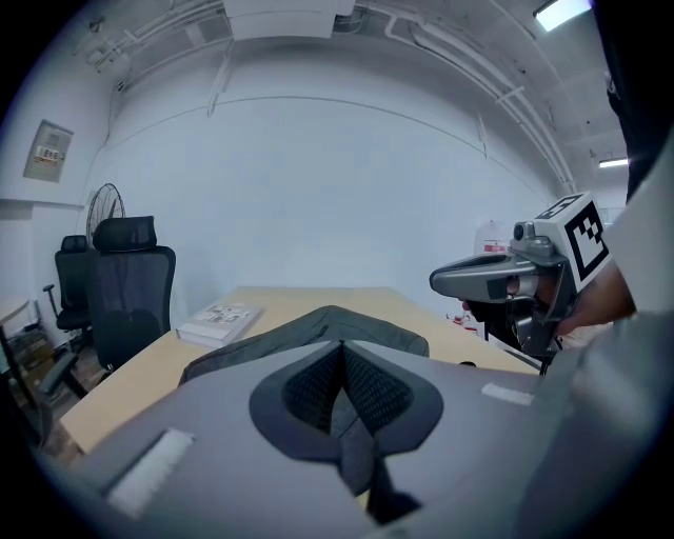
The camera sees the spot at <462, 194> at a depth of 109 centimeters.
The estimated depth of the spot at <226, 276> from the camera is 88 centimeters.
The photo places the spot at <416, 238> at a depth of 106 centimeters.
